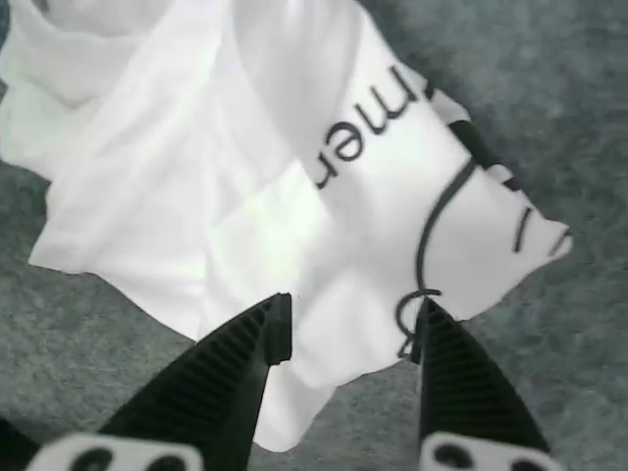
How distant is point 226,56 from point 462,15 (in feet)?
0.262

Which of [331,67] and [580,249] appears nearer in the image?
[331,67]

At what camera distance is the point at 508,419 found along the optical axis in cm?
8.3

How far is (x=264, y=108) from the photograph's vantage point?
15.5cm

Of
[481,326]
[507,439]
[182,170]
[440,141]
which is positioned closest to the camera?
[507,439]

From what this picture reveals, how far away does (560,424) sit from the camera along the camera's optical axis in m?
0.234

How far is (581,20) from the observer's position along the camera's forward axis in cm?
14.7

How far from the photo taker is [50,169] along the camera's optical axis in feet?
0.543

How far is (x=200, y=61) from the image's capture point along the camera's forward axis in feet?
0.493

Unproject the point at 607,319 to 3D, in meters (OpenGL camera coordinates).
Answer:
(0.130, -0.038, -0.203)

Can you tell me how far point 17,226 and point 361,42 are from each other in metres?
0.160

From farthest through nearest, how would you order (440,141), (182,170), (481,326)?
(481,326) → (182,170) → (440,141)

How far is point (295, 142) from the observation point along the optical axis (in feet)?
0.519

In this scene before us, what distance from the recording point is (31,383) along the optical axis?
230mm

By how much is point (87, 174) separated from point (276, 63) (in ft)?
0.272

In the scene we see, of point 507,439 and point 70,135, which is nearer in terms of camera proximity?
point 507,439

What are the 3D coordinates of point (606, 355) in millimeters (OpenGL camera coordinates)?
(136, -57, -212)

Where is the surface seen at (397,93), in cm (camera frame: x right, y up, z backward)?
(2.4, 4.6, -14.4)

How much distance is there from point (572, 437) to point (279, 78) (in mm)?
237

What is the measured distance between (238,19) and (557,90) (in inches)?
4.44

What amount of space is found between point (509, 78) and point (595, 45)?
0.029 meters

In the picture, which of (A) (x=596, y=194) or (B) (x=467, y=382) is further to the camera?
(A) (x=596, y=194)

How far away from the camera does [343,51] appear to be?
0.474ft
